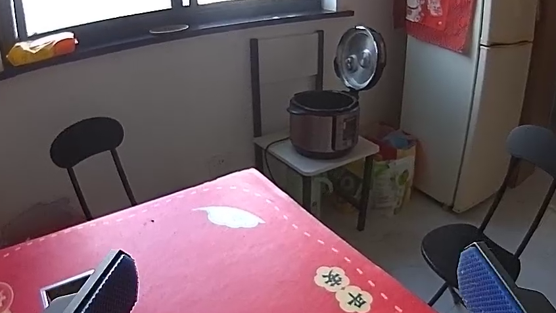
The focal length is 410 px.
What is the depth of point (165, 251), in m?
0.665
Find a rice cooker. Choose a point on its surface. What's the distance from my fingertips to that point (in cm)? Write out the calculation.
Where the fingertips would meet: at (296, 256), depth: about 12.9 cm
Rice cooker: at (324, 117), depth: about 148.7 cm
Forward = object depth - fingertip depth = 148.7 - 12.9 = 135.8 cm
Right of the fingertips: about 11.5 cm
Down from the fingertips: about -13.6 cm
Straight-line distance = sqrt(forward^2 + right^2 + down^2) = sqrt(135.8^2 + 11.5^2 + (-13.6)^2) = 137.0 cm
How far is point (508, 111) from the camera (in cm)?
182.5
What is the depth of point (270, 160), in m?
1.755
